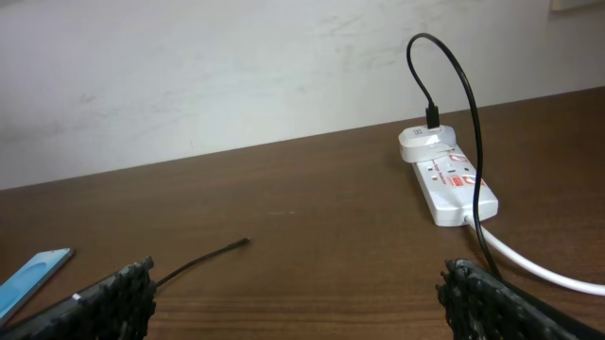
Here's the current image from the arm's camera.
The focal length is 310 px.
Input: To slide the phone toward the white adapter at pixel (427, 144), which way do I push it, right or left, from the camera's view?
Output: right
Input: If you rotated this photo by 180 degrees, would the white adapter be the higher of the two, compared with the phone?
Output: no
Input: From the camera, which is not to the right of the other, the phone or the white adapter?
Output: the phone
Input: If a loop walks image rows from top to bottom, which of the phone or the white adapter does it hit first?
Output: the white adapter
